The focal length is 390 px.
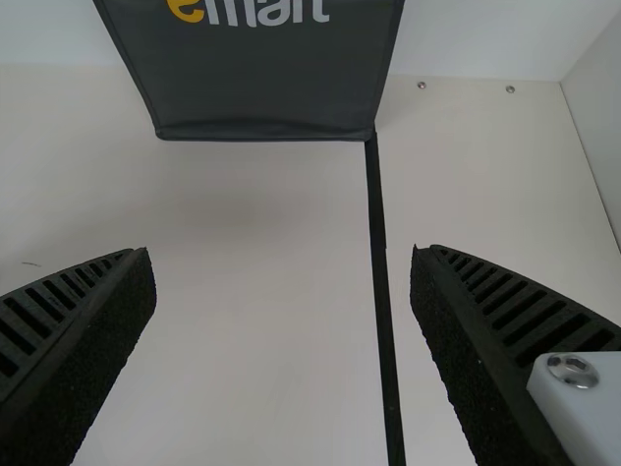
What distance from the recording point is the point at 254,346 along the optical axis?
1.368 feet

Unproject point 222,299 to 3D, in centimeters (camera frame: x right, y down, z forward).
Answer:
(-10.0, 7.5, 43.7)

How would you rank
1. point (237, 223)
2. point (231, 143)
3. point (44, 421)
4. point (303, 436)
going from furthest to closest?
point (231, 143) > point (237, 223) > point (303, 436) > point (44, 421)

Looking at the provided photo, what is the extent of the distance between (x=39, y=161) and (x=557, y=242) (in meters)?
0.681

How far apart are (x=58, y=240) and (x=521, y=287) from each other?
0.510m

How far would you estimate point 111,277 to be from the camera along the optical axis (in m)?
0.096

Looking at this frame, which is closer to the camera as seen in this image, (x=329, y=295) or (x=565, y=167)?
(x=329, y=295)

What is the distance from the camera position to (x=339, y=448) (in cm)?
38.0

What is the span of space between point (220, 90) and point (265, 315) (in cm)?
26.3

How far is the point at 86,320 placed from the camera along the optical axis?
0.265 ft

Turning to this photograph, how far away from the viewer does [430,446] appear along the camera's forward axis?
1.262 feet

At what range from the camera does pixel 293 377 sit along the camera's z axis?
406 mm

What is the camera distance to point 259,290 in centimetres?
44.4

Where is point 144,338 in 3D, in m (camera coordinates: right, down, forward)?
(-0.179, 0.114, 0.415)

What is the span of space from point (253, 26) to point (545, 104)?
471 millimetres

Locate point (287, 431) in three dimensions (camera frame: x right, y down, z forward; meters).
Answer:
(-0.023, 0.198, 0.384)

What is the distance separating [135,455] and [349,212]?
1.140 ft

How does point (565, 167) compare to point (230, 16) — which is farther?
point (565, 167)

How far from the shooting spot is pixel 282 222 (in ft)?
1.578

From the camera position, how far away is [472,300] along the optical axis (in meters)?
0.088

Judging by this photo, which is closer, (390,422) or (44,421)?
(44,421)

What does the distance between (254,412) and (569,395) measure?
1.246ft

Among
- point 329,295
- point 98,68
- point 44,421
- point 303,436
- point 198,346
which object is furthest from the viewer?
point 98,68
